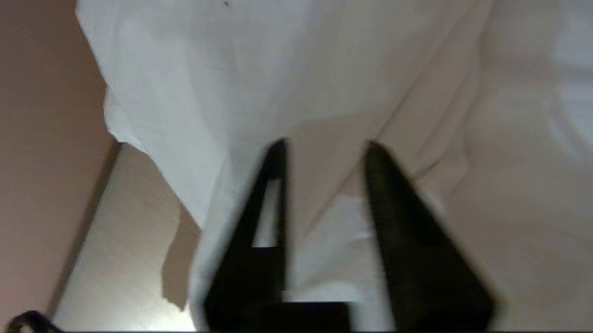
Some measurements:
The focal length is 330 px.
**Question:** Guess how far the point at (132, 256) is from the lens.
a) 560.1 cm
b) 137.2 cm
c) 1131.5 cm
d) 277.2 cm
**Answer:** b) 137.2 cm

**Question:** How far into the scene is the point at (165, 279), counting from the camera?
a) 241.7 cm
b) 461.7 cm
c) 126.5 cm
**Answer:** c) 126.5 cm

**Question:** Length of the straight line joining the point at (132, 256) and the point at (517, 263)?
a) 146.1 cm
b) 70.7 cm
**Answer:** a) 146.1 cm

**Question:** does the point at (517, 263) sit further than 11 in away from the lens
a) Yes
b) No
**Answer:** b) No

